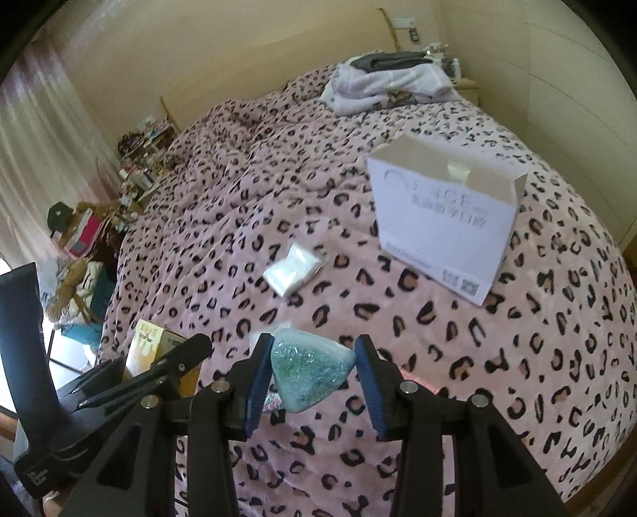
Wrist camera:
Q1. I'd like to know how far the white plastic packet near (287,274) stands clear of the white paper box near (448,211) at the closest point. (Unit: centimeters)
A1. 10.8 centimeters

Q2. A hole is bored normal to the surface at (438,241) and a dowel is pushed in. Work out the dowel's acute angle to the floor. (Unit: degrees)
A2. 7 deg

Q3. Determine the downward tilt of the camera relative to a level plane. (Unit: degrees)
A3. 51 deg

